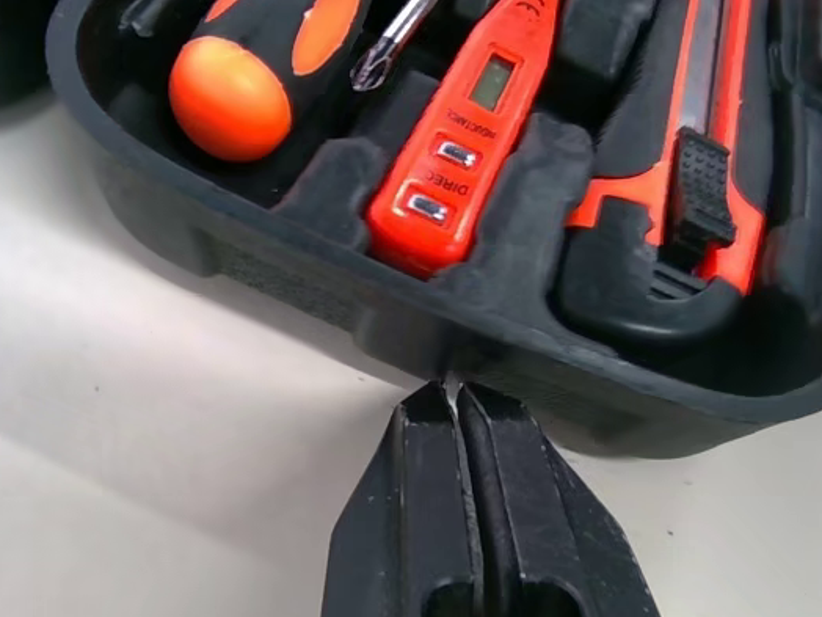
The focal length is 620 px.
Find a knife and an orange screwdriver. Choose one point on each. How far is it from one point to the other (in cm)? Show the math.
Knife: at (701, 153), depth ≈ 11.5 cm
Orange screwdriver: at (466, 135), depth ≈ 10.7 cm
Gap across the image ≈ 4.5 cm
Depth gap = 11.5 − 10.7 = 0.8 cm
Total distance = √(gap across the image² + depth gap²) = √(4.5² + 0.8²) = 4.6 cm
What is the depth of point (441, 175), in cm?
10.3
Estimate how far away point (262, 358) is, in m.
0.11
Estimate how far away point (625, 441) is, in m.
0.11
